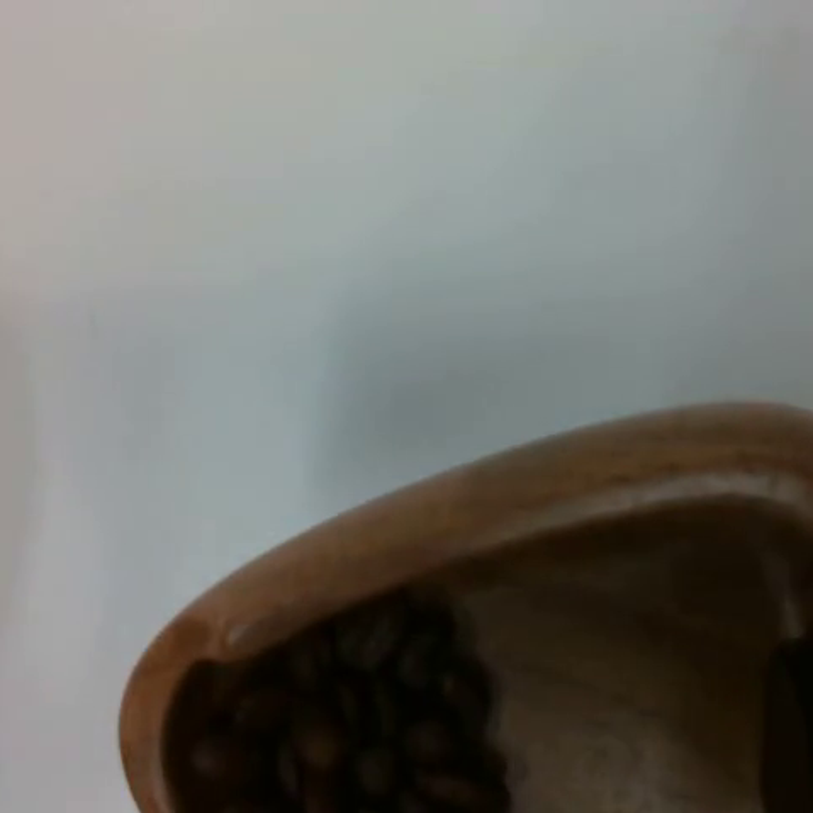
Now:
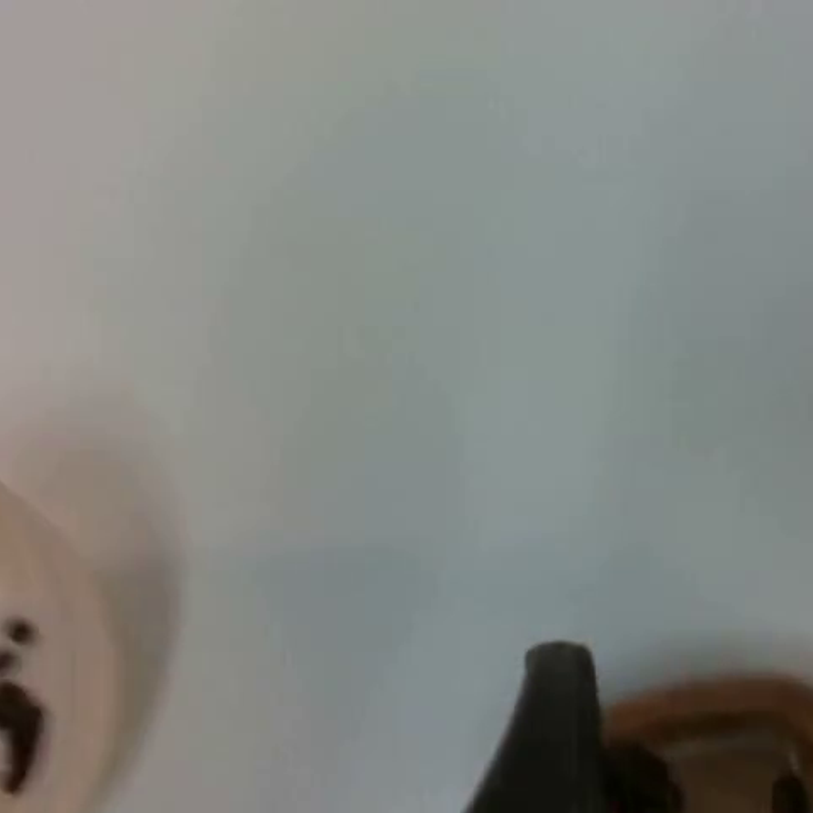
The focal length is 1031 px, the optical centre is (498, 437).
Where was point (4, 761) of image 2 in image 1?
out of view
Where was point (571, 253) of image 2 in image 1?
out of view
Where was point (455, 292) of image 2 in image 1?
out of view
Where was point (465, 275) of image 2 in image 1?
out of view
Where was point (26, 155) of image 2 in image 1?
out of view
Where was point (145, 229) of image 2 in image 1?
out of view
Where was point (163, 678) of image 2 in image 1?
out of view
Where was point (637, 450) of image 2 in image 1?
[474, 51]
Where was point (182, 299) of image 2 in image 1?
out of view
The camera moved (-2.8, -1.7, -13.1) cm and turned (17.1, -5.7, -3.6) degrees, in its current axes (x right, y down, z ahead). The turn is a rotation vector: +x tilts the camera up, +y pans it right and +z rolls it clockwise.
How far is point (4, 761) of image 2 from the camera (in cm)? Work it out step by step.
In image 1: out of view, so can't triangulate
Depth ≈ 38.0 cm
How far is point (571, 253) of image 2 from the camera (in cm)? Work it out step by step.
In image 1: out of view, so can't triangulate
Depth ≈ 38.5 cm
